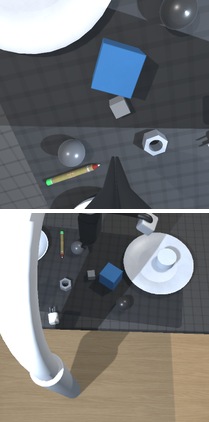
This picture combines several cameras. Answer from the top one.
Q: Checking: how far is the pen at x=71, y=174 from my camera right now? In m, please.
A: 0.330m.
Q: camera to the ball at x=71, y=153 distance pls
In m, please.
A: 0.280m.
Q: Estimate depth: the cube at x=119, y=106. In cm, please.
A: 26.8cm.
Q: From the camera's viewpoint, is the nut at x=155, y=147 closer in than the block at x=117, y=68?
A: No.
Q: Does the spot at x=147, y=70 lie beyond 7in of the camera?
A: Yes.
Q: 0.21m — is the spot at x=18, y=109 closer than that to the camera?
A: No.
